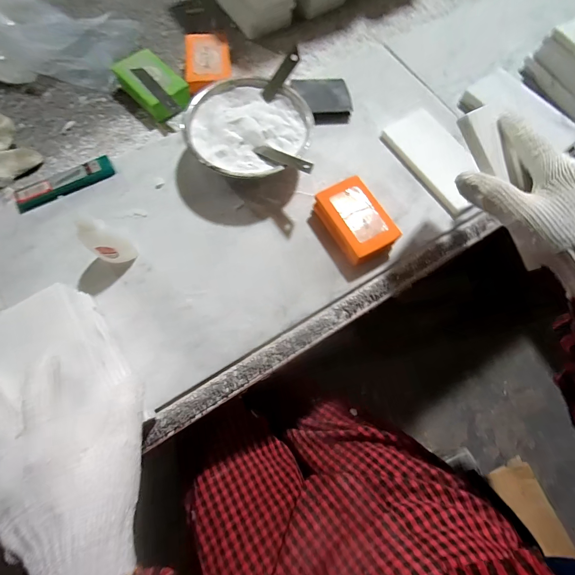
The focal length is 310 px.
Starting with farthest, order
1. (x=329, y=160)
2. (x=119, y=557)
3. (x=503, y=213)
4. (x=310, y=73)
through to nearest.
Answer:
(x=310, y=73) > (x=329, y=160) > (x=503, y=213) > (x=119, y=557)

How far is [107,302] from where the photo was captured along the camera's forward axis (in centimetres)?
33.8

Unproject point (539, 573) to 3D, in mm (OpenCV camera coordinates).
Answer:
(150, 171, 187)

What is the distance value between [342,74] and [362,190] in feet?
0.765

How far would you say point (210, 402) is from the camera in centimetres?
32.6

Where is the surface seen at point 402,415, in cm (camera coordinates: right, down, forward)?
(40.6, 44.9, 110.3)

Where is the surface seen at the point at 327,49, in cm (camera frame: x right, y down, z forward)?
(6.3, -37.7, 49.7)

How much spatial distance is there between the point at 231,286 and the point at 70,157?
0.924 feet

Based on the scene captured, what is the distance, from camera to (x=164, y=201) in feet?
1.261

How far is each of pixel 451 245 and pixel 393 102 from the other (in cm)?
22.8

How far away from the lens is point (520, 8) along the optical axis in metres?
0.539

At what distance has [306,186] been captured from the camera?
39.8cm

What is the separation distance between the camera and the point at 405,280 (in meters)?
0.382

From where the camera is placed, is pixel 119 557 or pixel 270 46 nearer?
pixel 119 557

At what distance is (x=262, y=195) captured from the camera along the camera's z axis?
39.2 centimetres

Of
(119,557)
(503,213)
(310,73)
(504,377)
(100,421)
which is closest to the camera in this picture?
(119,557)

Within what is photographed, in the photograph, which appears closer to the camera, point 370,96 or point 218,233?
point 218,233

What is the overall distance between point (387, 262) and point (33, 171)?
460mm

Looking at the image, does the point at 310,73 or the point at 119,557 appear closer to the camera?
the point at 119,557

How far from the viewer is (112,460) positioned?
217 mm

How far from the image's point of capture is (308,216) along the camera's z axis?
0.384 m

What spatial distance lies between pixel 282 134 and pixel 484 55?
380 mm

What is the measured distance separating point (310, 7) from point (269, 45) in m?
0.098
